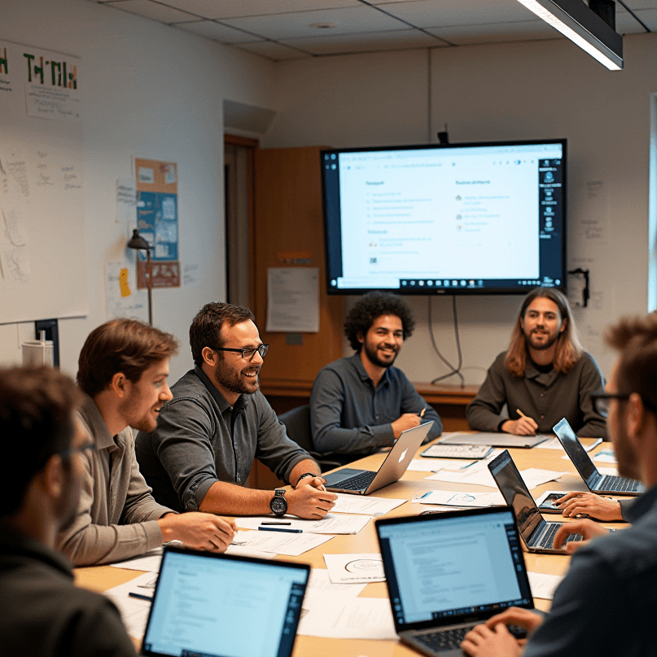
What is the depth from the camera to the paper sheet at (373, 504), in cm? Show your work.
Edge pixels: (330, 510), (406, 499)
Actual size parallel to the image plane ≈ 23.1 cm
Apparent size = √((406 - 330)² + (510 - 499)²) = 77 px
Focal length ≈ 960 px
Depth = focal length · actual size / apparent size = 960 · 23.1 / 77 = 288.0 cm
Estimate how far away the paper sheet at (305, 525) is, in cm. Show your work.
Edge pixels: (236, 525), (371, 519)
Actual size parallel to the image plane ≈ 37.4 cm
Apparent size = √((371 - 236)² + (525 - 519)²) = 135 px
Depth = focal length · actual size / apparent size = 960 · 37.4 / 135 = 266.0 cm
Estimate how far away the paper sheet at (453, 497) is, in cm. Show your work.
Edge pixels: (412, 499), (506, 503)
Actual size parallel to the image plane ≈ 29.0 cm
Apparent size = √((506 - 412)² + (503 - 499)²) = 94 px
Depth = focal length · actual size / apparent size = 960 · 29.0 / 94 = 296.2 cm
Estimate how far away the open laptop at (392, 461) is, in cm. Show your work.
Edge pixels: (324, 486), (430, 427)
Actual size parallel to the image plane ≈ 39.5 cm
Apparent size = √((430 - 324)² + (486 - 427)²) = 121 px
Depth = focal length · actual size / apparent size = 960 · 39.5 / 121 = 313.4 cm
